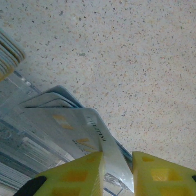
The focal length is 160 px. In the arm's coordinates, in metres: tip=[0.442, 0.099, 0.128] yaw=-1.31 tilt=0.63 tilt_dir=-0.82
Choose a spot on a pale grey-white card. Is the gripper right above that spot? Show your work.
Pale grey-white card: pixel (76, 125)
Where the gripper would land: (117, 159)
Gap right in the picture ~ -0.020 m
Gap up in the picture ~ 0.022 m
Picture right, in the arm's axes = (cos(yaw), sin(yaw)) = (cos(-1.31), sin(-1.31)) = (0.258, -0.966)
Picture up, in the arm's axes = (-sin(yaw), cos(yaw)) = (0.966, 0.258)
Move = gap right * picture right + gap up * picture up = -0.020 * (0.258, -0.966) + 0.022 * (0.966, 0.258) = (0.016, 0.025) m
Goal = tip + move = (0.442, 0.099) + (0.016, 0.025) = (0.458, 0.124) m
Length of the move = sqrt(0.016**2 + 0.025**2) = 0.030 m
Lined up (within 0.02 m)? 0.030 >= 0.02, so no
